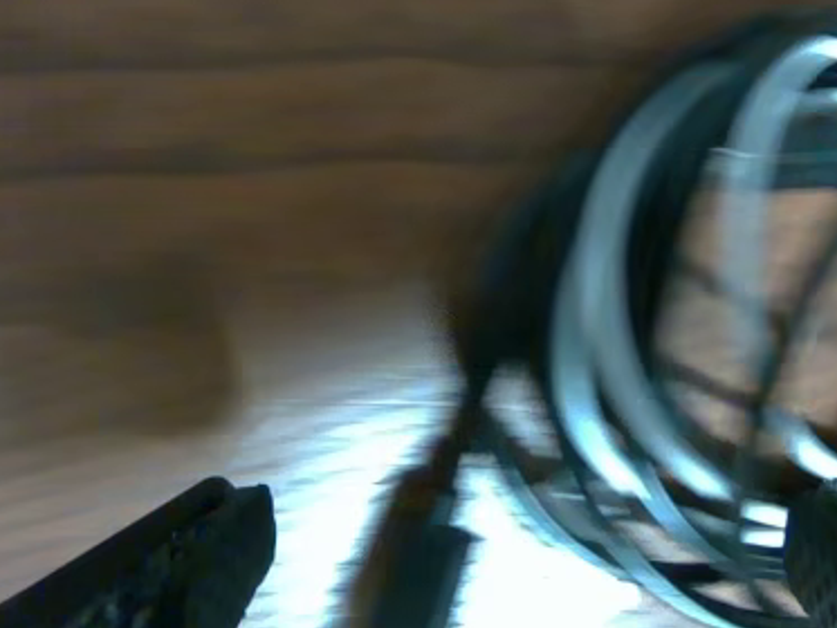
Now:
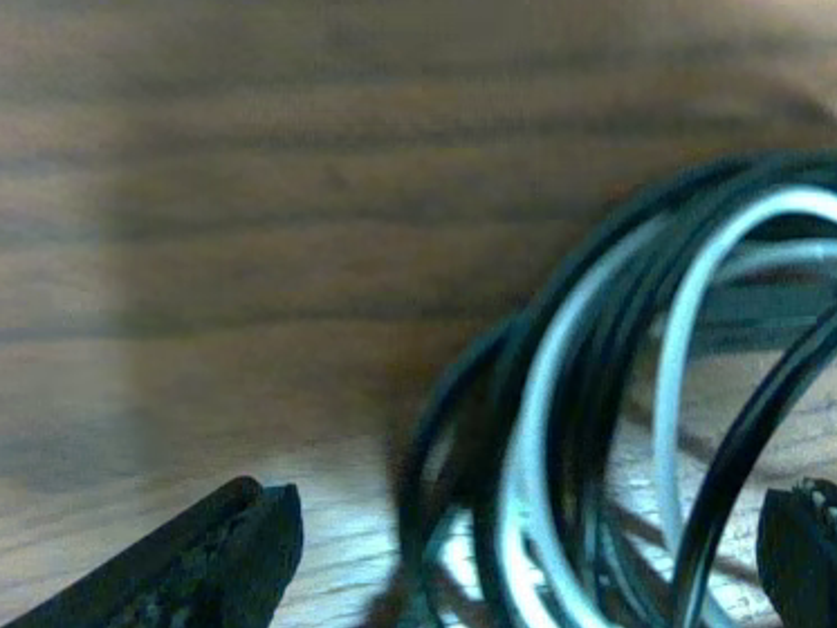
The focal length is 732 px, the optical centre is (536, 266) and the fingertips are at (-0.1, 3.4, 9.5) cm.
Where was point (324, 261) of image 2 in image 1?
[376, 97]
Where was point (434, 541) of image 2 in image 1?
[493, 385]
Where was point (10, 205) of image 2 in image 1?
[33, 29]
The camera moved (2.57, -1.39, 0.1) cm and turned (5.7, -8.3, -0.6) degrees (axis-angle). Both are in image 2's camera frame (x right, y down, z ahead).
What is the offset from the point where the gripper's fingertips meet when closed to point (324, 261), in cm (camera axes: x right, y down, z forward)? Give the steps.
Match in image 1: (376, 97)
Lens distortion: small
Without the rotation = (376, 97) rotated by (-5.7, 8.3, 0.6) degrees = (488, 174)
Disparity in x = 488 - 324 = 164 px
Pixels from centre = 488 - 536 = -48 px
Depth = (focal length * move right - pixels from centre * move ahead) / disparity = (732 * 2.57 - (-48) * 0.1) / 164 = (1881.24 - (-4.8)) / 164 = 1886.04 / 164 = 11.5 cm
Right of the camera = (x - centre x) * depth / focal length = (324 - 536) * 11.5 / 732 = -3.3 cm
Down from the camera = (y - centre y) * depth / focal length = (261 - 266) * 11.5 / 732 = -0.1 cm
Offset = (right, down, depth) - fingertips = (-3.3, -0.1, 11.5) - (-0.1, 3.4, 9.5) = (-3.2, -3.5, 2.0) cm
Is that point where the fingertips would close? no
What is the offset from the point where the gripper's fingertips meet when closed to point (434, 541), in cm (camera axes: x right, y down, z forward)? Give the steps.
Match in image 1: (493, 385)
Lens distortion: small
Without the rotation = (493, 385) rotated by (-5.7, 8.3, 0.6) degrees = (598, 462)
Disparity in x = 598 - 434 = 164 px
Pixels from centre = 598 - 536 = 62 px
Depth = (focal length * move right - pixels from centre * move ahead) / disparity = (732 * 2.57 - 62 * 0.1) / 164 = (1881.24 - 6.2) / 164 = 1875.04 / 164 = 11.4 cm
Right of the camera = (x - centre x) * depth / focal length = (434 - 536) * 11.4 / 732 = -1.6 cm
Down from the camera = (y - centre y) * depth / focal length = (541 - 266) * 11.4 / 732 = 4.3 cm
Offset = (right, down, depth) - fingertips = (-1.6, 4.3, 11.4) - (-0.1, 3.4, 9.5) = (-1.5, 0.9, 1.9) cm
Is that point where the fingertips would close? maybe
